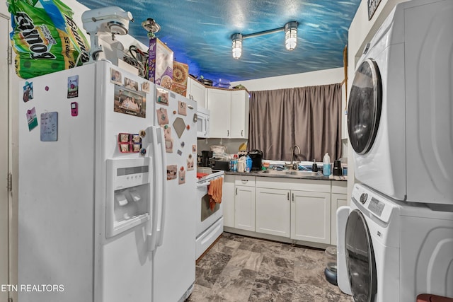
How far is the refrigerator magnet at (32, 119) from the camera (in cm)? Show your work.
Edges: (29, 109), (33, 129)
Physical span ≈ 11.7 cm
Apparent span = √((33 − 29)² + (129 − 109)²) = 20 px
Focal length ≈ 200 px
Depth = focal length × physical span / apparent span = 200 × 11.7 / 20 = 117.0 cm
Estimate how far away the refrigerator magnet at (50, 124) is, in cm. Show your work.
Edges: (49, 112), (49, 141)
Physical span ≈ 16.2 cm
Apparent span = 141 − 112 = 29 px
Depth = focal length × physical span / apparent span = 200 × 16.2 / 29 = 111.7 cm
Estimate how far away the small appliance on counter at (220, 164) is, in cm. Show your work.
Edges: (210, 163), (229, 165)
Physical span ≈ 29.6 cm
Apparent span = √((229 − 210)² + (165 − 163)²) = 19 px
Depth = focal length × physical span / apparent span = 200 × 29.6 / 19 = 311.6 cm
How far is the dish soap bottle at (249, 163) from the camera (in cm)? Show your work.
Edges: (248, 155), (248, 172)
Physical span ≈ 27.4 cm
Apparent span = 172 − 155 = 17 px
Depth = focal length × physical span / apparent span = 200 × 27.4 / 17 = 322.4 cm
